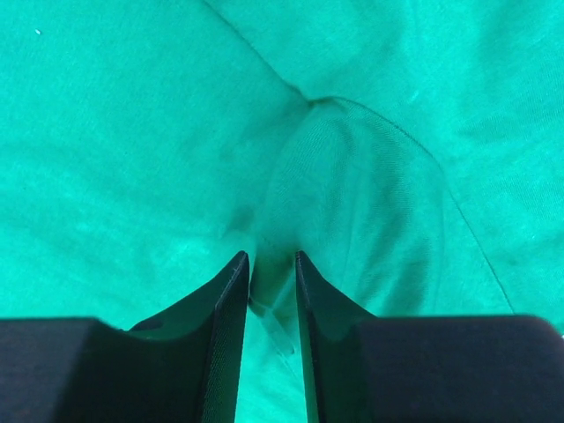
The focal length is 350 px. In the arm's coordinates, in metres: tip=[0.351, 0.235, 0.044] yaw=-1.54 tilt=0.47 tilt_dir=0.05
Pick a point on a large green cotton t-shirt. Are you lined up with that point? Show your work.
Large green cotton t-shirt: at (381, 137)
Going straight down, the gripper lands at: (271, 247)
Offset right in the image: about 0.047 m
Offset up in the image: about 0.050 m
Image right, in the arm's axes = (cos(yaw), sin(yaw)) = (cos(-1.54), sin(-1.54)) = (0.031, -1.000)
Image up, in the arm's axes = (-sin(yaw), cos(yaw)) = (1.000, 0.031)
Move = offset right * image right + offset up * image up = 0.047 * (0.031, -1.000) + 0.050 * (1.000, 0.031) = (0.051, -0.045) m
Goal = tip + move = (0.351, 0.235) + (0.051, -0.045) = (0.402, 0.190) m
Distance to move = sqrt(0.051^2 + (-0.045)^2) = 0.068 m
Lined up (within 0.02 m)? 0.068 >= 0.02, so no
